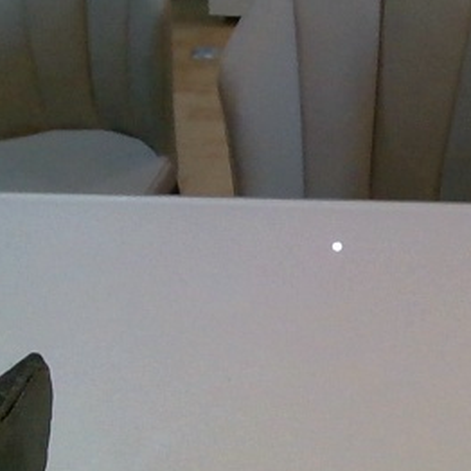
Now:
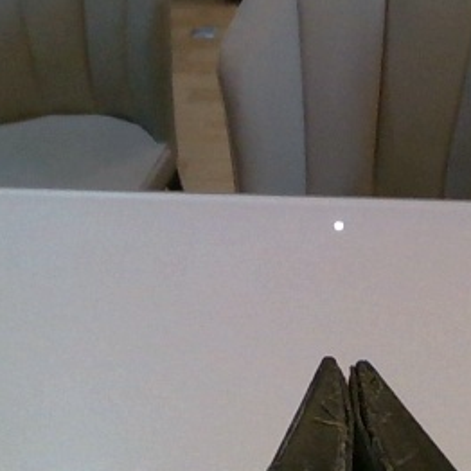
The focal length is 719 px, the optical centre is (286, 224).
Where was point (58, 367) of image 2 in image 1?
[66, 359]
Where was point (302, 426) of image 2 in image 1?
on the gripper
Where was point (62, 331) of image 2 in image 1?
[69, 326]
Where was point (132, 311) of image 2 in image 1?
[137, 307]
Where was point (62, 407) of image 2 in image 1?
[70, 395]
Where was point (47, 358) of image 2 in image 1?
[56, 351]
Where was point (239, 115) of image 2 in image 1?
[239, 126]
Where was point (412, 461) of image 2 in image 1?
on the gripper
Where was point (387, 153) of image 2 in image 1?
[383, 163]
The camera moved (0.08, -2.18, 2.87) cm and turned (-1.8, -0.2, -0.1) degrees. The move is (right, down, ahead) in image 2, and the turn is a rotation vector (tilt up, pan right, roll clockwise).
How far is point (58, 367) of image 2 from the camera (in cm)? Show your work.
In image 1: (66, 359)
Lens distortion: small
Without the rotation = (66, 359) rotated by (1.8, 0.2, 0.1) degrees = (70, 335)
Disparity in y = 335 - 367 = -32 px
Pixels from centre = 335 - 224 = 111 px
Depth = (focal length · move down - pixels from centre · move ahead) / disparity = (719 · (-2.18) - 111 · 2.87) / (-32) = (-1567.42 - 318.57) / (-32) = -1885.99 / (-32) = 58.9 cm
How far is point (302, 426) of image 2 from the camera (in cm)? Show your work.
In image 1: it moves with the camera, so can't triangulate
Estimated depth ≈ 8.4 cm
